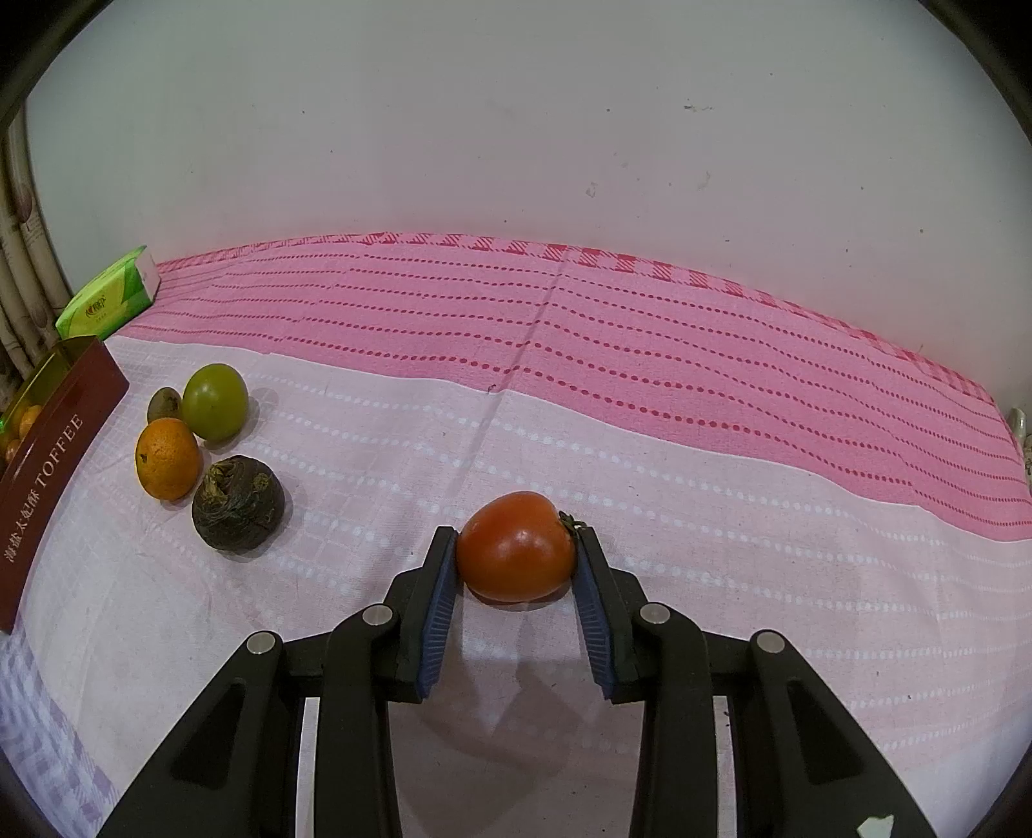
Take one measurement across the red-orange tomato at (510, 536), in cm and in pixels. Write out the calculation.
True size ≈ 3.1 cm
Endpoints: (501, 496), (527, 603)
Size in pixels = √((527 - 501)² + (603 - 496)²) = 110 px
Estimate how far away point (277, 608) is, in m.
0.11
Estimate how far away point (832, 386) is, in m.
0.17
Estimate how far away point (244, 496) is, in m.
0.11
